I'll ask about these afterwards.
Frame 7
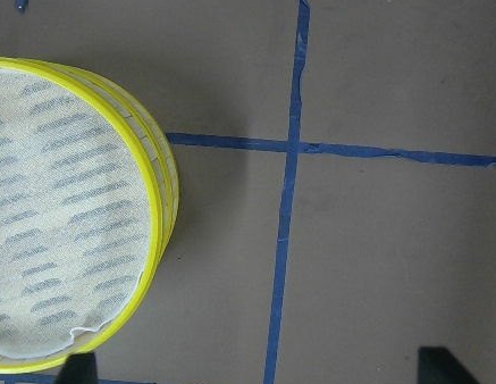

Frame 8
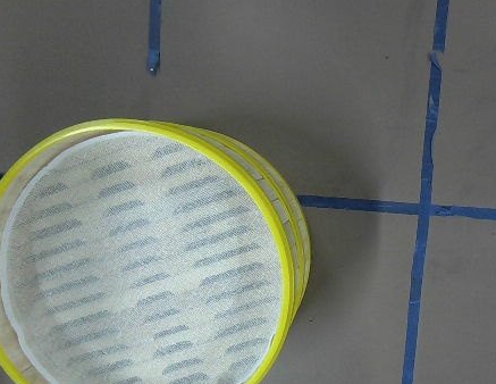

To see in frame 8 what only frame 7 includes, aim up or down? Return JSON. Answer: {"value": "down"}
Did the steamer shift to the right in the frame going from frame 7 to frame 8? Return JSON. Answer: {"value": "yes"}
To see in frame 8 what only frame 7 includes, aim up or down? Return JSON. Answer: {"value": "down"}
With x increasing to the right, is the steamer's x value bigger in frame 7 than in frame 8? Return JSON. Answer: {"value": "no"}
